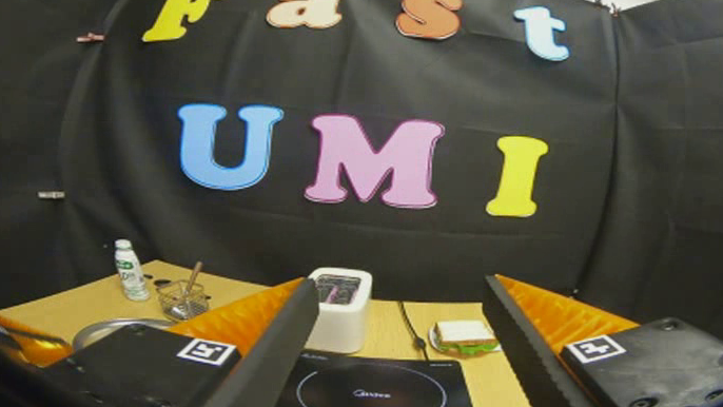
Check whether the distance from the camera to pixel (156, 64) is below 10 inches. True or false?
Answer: False
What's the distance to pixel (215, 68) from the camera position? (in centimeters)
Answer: About 84.1 centimeters
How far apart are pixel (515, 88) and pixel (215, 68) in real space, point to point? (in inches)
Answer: About 36.4 inches
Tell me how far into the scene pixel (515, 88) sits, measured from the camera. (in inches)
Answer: About 30.5 inches
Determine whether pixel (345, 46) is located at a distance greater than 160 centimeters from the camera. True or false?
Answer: False
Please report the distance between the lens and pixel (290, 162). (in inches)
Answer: About 33.6 inches
